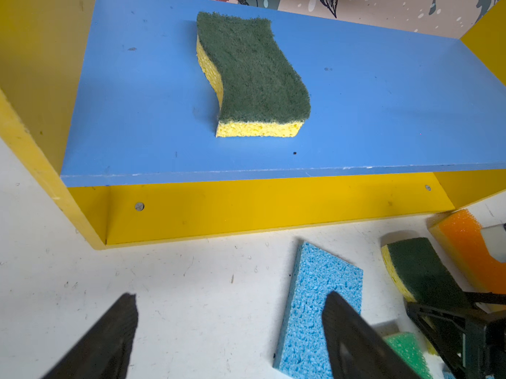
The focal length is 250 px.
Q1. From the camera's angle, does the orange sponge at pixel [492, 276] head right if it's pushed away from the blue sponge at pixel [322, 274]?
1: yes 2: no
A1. 1

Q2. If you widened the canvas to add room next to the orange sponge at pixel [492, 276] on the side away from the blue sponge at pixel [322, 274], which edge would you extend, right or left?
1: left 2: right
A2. 2

